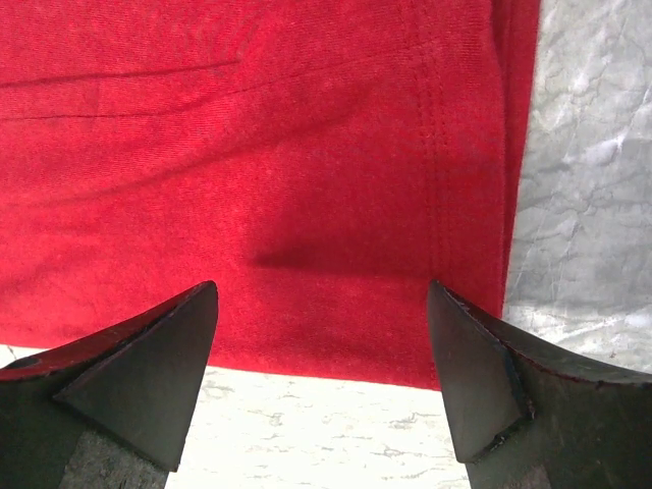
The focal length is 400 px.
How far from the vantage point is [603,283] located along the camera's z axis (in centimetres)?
14.1

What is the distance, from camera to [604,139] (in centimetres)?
12.1

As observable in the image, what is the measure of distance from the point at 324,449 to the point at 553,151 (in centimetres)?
18.3

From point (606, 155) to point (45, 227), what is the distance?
0.234m

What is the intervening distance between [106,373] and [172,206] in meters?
0.101

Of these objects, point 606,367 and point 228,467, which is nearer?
point 606,367

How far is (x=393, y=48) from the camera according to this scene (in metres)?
0.122

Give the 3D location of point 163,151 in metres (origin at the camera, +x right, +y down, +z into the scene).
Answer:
(-0.067, -0.036, 0.155)

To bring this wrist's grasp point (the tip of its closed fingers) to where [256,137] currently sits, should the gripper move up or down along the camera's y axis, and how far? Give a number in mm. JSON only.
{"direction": "up", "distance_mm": 57}

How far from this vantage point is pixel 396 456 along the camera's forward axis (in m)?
0.206

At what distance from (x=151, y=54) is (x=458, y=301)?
0.134 metres

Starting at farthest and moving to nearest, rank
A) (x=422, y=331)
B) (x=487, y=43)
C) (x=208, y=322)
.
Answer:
1. (x=422, y=331)
2. (x=208, y=322)
3. (x=487, y=43)

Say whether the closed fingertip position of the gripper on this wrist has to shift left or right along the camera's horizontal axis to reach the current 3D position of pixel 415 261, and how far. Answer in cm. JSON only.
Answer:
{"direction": "right", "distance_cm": 3.6}

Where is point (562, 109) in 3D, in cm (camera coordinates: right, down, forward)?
(6.9, -4.0, 12.0)

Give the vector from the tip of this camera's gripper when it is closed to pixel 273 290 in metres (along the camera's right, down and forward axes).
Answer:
(-0.021, 0.002, 0.022)

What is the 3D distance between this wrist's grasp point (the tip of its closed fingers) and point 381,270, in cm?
2.6

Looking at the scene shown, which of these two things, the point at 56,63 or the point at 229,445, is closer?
the point at 56,63

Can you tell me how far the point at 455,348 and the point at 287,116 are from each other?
3.65 inches

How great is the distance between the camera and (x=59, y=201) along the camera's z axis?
7.10 inches

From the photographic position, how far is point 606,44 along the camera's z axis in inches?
4.37

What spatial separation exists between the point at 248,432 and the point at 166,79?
185 mm

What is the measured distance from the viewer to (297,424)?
21.1 centimetres

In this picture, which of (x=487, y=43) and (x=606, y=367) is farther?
(x=487, y=43)

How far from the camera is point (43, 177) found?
0.576 ft

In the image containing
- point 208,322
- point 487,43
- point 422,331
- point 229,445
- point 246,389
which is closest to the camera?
point 487,43

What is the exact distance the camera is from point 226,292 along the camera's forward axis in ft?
0.583

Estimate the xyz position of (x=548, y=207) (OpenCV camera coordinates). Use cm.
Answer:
(7.2, -1.2, 13.4)
